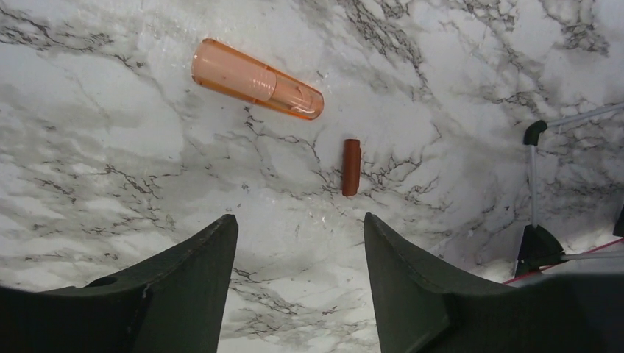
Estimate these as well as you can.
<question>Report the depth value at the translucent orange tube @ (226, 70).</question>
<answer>7.3 inches</answer>
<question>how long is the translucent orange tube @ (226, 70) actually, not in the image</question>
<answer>3.3 inches</answer>
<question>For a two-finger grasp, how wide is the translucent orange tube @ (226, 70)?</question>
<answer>0.9 inches</answer>
